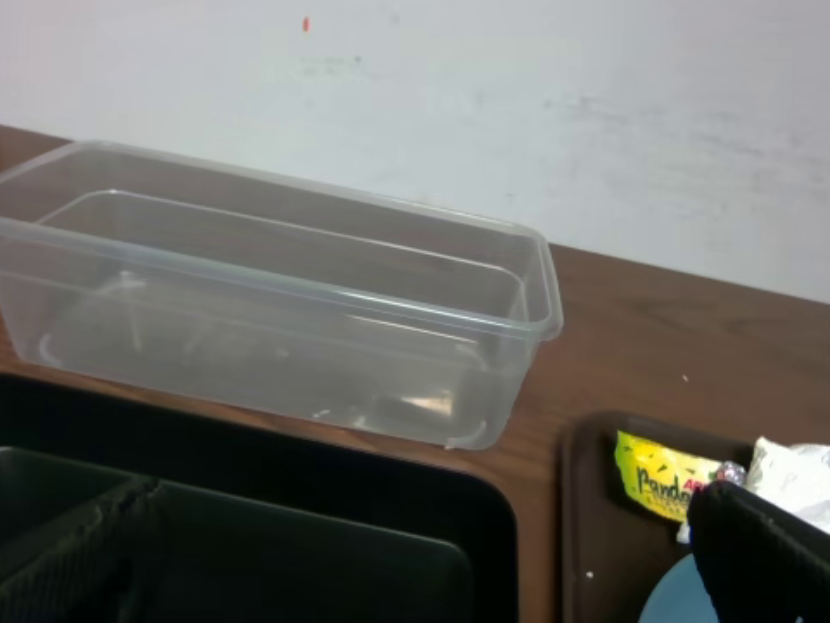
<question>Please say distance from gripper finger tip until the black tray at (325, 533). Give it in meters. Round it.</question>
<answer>0.19</answer>
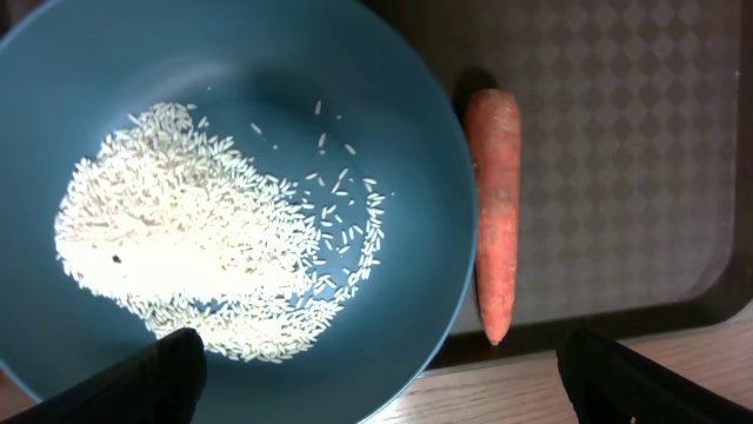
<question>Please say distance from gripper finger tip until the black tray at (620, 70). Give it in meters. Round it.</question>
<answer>0.21</answer>
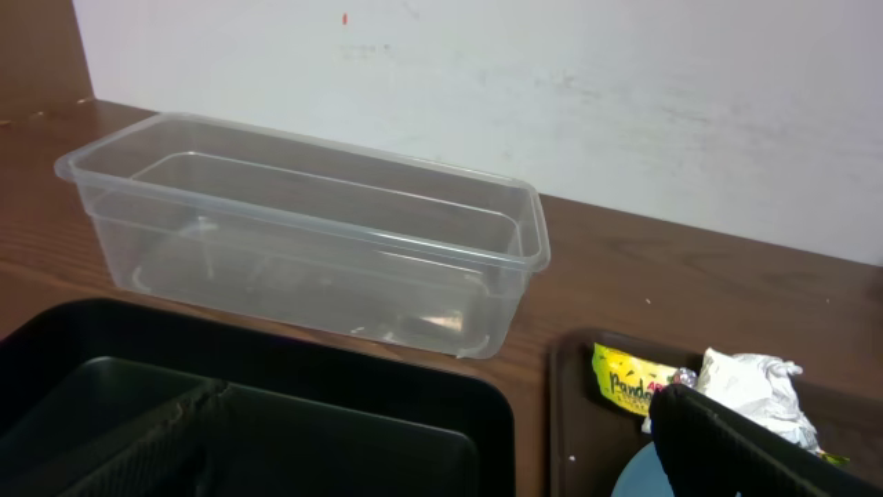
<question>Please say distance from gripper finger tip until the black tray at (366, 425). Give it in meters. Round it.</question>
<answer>0.19</answer>
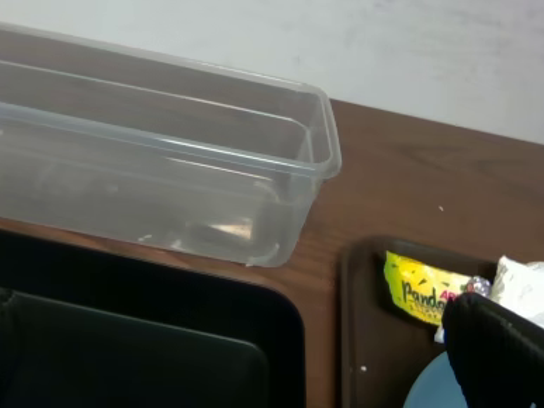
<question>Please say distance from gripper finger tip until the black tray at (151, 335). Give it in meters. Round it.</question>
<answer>0.19</answer>
